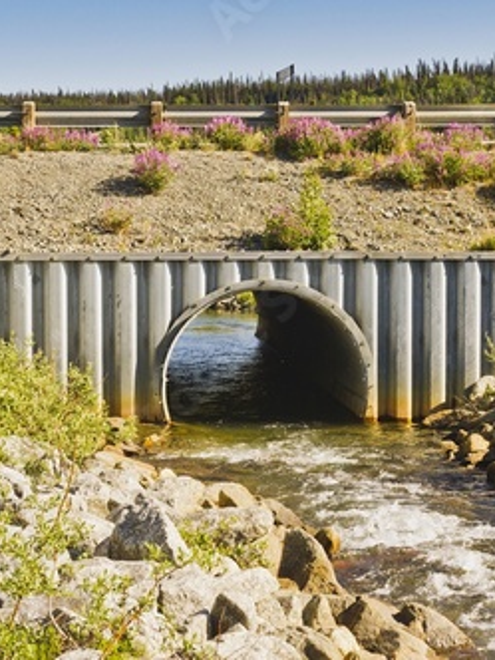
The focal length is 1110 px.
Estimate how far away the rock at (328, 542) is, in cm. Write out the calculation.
Edge pixels: (318, 529), (337, 556)
Actual span ≈ 35.8 cm
Span in the image = √((337 - 318)² + (556 - 529)²) = 33 px
Distance from the camera = focal length × actual span / span in the image = 1110 × 35.8 / 33 = 1204.2 cm
